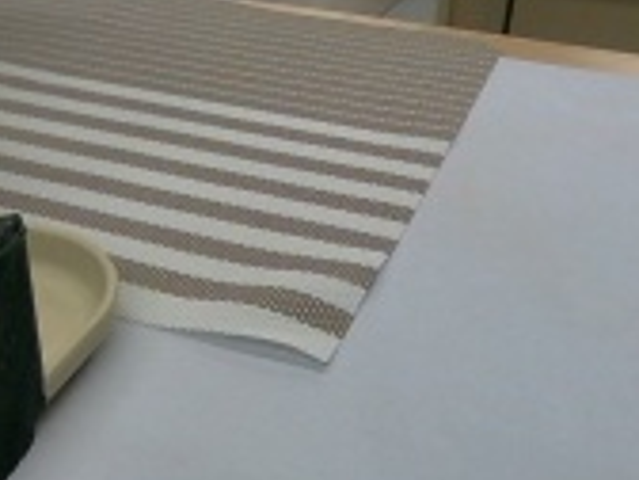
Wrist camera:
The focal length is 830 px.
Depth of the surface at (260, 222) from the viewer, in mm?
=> The surface at (260, 222) sits about 280 millimeters away.
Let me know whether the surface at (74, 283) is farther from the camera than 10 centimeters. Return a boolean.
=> true
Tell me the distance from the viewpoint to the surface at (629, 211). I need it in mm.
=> I'd estimate 297 millimeters.
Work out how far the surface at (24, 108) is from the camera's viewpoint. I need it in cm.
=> I'd say 35.5 centimeters.
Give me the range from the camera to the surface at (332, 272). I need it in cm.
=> About 25.6 centimeters.
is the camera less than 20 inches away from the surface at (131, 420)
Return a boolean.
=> true
